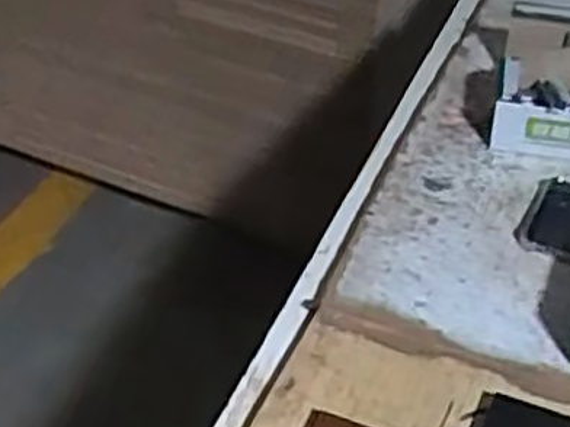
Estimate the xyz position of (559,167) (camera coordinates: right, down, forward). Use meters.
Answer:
(0.222, -0.037, 0.778)

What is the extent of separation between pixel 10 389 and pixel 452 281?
115.9 cm

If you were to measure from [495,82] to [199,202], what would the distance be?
3.301 feet

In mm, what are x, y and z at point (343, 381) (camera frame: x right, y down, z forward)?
(39, 111, 645)

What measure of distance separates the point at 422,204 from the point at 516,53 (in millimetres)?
174

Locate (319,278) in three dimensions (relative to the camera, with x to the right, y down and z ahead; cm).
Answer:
(2.6, 4.9, 74.0)

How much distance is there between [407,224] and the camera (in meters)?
0.751

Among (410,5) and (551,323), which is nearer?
(551,323)

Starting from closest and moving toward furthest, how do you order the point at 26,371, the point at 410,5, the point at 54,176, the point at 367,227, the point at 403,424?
the point at 403,424 → the point at 367,227 → the point at 410,5 → the point at 26,371 → the point at 54,176

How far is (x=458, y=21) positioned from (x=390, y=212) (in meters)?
0.311

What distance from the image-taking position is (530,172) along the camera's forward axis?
2.559 ft

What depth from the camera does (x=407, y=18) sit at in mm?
1488

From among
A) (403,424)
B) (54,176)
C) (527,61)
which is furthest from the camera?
(54,176)

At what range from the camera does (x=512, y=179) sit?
778 mm

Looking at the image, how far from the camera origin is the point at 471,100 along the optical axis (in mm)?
847

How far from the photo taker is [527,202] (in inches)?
29.99

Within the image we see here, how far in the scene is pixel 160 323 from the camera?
6.110ft

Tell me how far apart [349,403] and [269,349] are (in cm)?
7.7

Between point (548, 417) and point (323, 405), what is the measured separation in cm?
14.4

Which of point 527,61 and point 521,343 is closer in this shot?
point 521,343

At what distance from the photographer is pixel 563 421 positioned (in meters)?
0.601

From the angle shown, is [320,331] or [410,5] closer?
[320,331]

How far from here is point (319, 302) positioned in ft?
2.225
